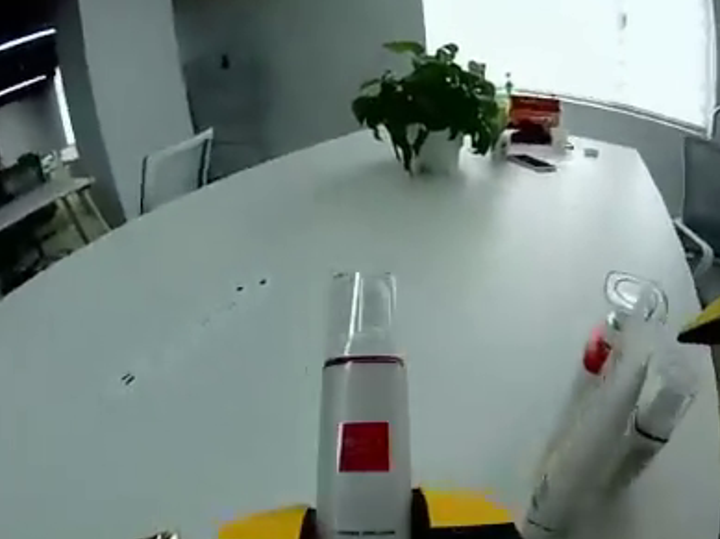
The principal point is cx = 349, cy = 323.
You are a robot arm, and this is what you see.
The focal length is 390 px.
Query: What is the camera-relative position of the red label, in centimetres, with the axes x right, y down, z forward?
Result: (0.6, 3.7, 10.4)
